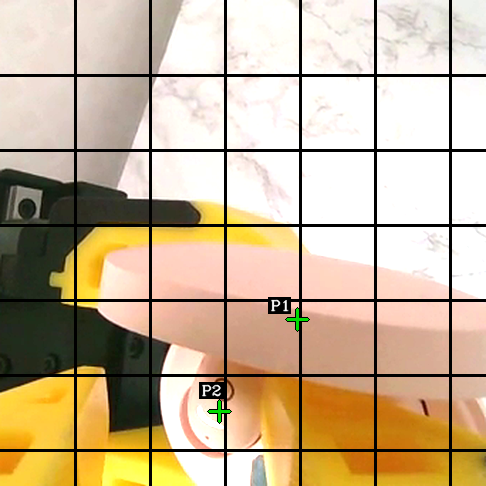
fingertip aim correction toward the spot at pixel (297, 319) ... Right 1 centimeter; up 3 centimeters
